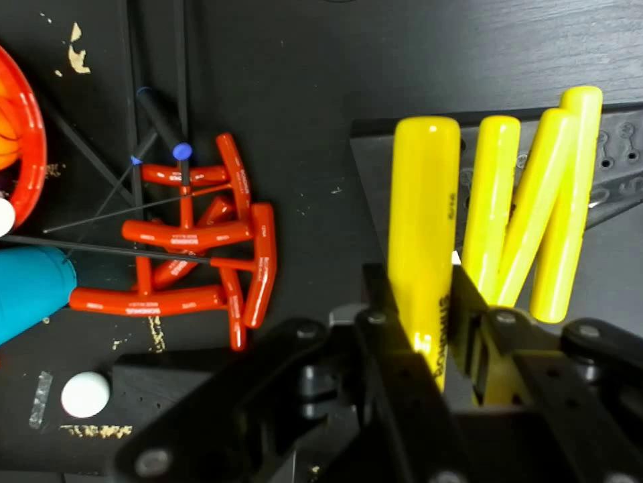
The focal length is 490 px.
Would you say the point at (297, 155) lies more than 200 mm from where the camera is? Return a boolean. Answer: true
what's the real distance the point at (189, 400) to the point at (591, 125)
A rough figure will do. Answer: around 189 mm
What's the distance to the point at (200, 162) from the camera position? A rough figure will do. Answer: around 401 mm
What's the camera's distance to the point at (145, 437)? A rough figure will do. Answer: around 87 mm
